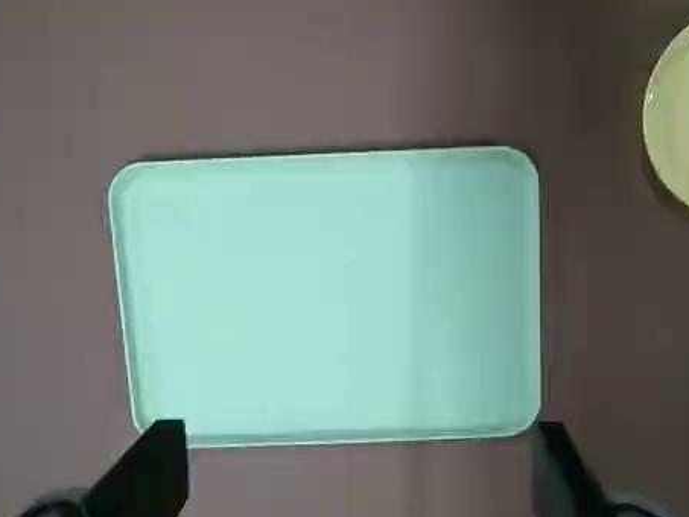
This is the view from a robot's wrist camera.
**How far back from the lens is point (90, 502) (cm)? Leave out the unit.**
11.3

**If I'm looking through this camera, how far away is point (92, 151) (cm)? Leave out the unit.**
54.4

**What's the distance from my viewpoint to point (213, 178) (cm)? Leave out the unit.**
53.8

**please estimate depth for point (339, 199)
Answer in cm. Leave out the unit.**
53.2

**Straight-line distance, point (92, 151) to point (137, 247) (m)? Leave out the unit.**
0.094

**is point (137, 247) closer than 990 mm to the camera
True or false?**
True

